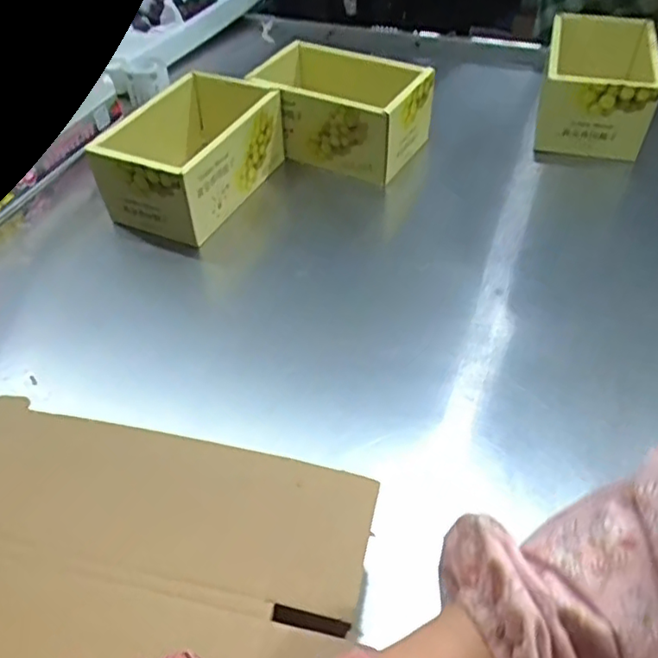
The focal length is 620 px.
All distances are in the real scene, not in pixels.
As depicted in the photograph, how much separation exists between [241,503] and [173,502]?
0.153 feet

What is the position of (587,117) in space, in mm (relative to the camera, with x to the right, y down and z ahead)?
(363, -296, 869)

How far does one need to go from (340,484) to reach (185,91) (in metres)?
0.662

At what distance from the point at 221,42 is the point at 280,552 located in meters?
1.184

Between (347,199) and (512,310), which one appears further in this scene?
(347,199)

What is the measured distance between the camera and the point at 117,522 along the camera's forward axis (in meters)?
0.423

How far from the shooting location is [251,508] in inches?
16.75

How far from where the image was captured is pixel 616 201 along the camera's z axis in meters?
0.947

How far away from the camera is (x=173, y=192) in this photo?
2.376 feet

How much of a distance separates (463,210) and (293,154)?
0.260 meters

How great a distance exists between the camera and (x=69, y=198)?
3.027 ft

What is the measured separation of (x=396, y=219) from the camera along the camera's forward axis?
0.873m

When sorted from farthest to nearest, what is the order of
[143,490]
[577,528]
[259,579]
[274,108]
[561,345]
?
[274,108], [561,345], [143,490], [259,579], [577,528]

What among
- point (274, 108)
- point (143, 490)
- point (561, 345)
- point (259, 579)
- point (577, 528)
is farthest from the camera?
point (274, 108)

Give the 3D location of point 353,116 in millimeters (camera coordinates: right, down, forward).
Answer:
(32, -279, 812)

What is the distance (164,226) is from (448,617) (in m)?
0.625

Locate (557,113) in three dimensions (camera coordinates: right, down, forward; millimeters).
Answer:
(338, -319, 918)

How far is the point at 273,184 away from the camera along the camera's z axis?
2.993 ft

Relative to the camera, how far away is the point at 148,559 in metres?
0.415

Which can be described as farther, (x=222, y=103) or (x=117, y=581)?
(x=222, y=103)

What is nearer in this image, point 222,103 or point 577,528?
point 577,528

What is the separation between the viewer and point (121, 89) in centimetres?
106.1

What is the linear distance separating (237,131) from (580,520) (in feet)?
2.084
